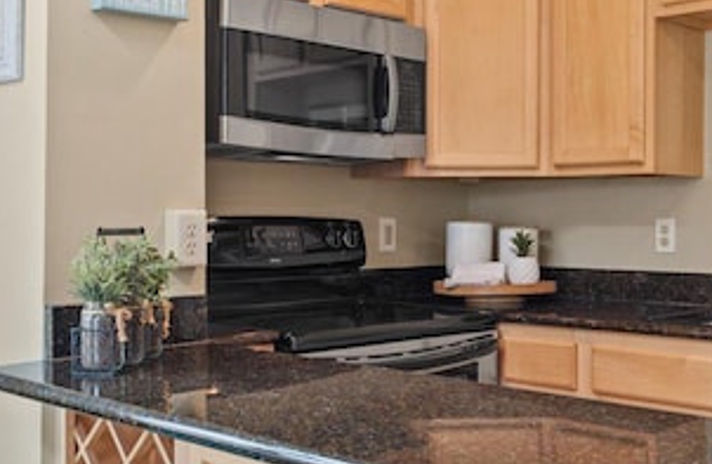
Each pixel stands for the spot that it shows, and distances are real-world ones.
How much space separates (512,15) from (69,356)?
6.54 feet

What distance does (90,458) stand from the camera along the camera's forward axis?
1971mm

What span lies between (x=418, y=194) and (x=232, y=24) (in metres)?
1.35

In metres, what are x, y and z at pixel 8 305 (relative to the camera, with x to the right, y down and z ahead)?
(-0.75, 0.16, 2.19)

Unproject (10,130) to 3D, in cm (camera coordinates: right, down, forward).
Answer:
(-74, -22, 217)

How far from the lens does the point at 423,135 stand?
11.0 ft

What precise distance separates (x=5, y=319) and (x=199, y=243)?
1.44ft

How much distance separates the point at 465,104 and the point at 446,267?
77 centimetres

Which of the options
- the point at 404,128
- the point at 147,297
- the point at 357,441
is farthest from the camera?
the point at 404,128

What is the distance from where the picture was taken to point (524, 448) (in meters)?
1.22

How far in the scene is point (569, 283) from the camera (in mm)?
3686

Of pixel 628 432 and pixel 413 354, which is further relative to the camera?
pixel 413 354

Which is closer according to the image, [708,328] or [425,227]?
[708,328]

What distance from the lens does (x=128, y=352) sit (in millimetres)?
1947

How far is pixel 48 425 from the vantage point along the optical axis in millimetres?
2075

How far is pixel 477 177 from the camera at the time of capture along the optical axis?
3603mm

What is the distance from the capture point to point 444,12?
11.0 ft

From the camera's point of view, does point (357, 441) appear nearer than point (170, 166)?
Yes

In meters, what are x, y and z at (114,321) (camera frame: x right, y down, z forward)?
(-0.45, 0.17, 1.90)

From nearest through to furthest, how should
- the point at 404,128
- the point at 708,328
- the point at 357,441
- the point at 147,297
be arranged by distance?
the point at 357,441 → the point at 147,297 → the point at 708,328 → the point at 404,128

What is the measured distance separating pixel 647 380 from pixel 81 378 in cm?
164

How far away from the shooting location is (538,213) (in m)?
3.81

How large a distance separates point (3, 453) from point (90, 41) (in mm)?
917
